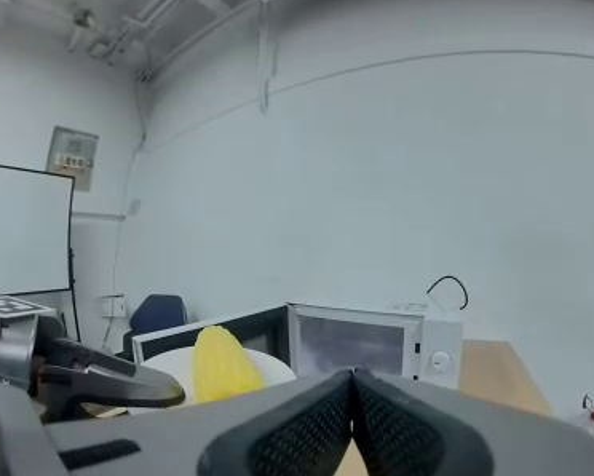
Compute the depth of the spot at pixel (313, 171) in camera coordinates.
46.7 inches
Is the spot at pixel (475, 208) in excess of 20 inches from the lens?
Yes
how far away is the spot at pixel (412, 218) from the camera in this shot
35.9 inches
